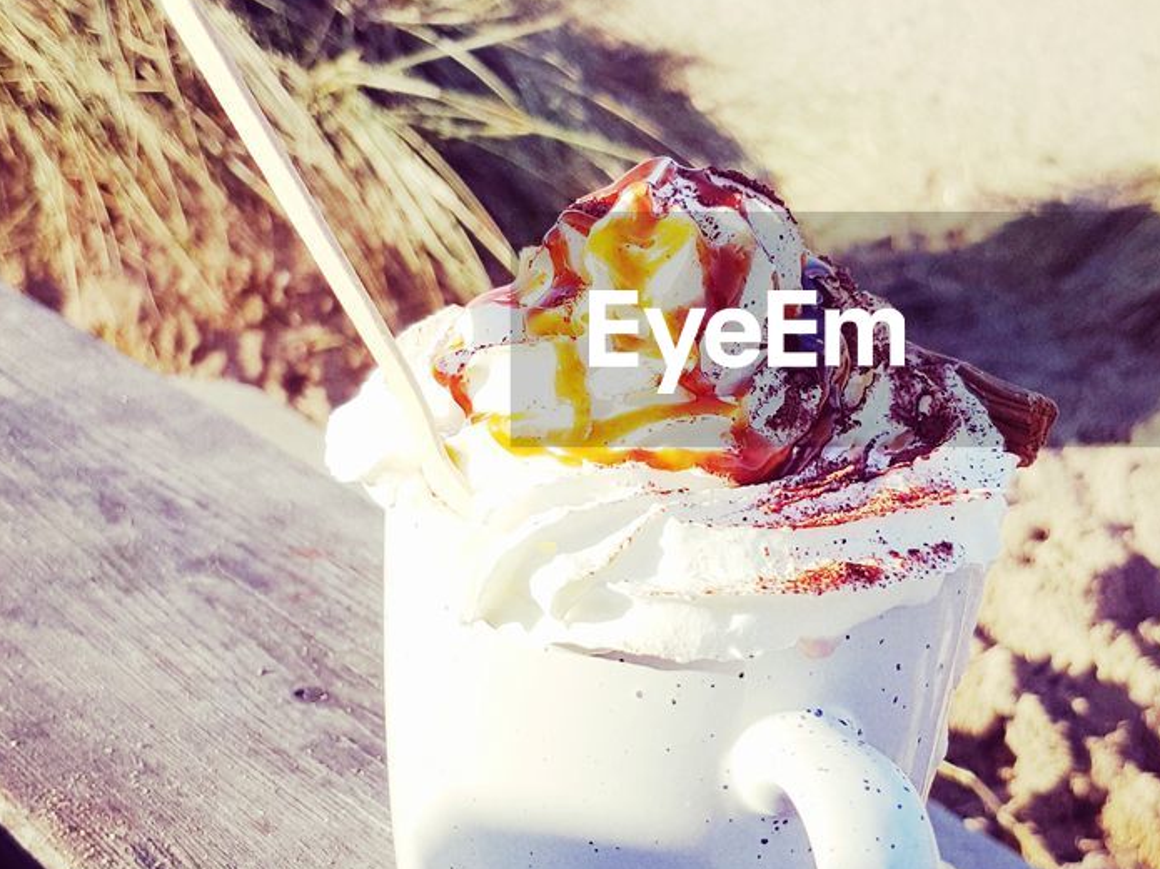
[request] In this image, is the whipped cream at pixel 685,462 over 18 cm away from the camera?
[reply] Yep
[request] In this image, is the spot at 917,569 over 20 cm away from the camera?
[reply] Yep
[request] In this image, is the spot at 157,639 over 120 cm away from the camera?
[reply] Nope
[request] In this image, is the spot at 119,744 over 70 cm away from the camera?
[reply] Nope
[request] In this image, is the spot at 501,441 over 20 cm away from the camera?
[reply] Yep
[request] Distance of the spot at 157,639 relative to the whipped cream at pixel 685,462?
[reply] 21.8 cm
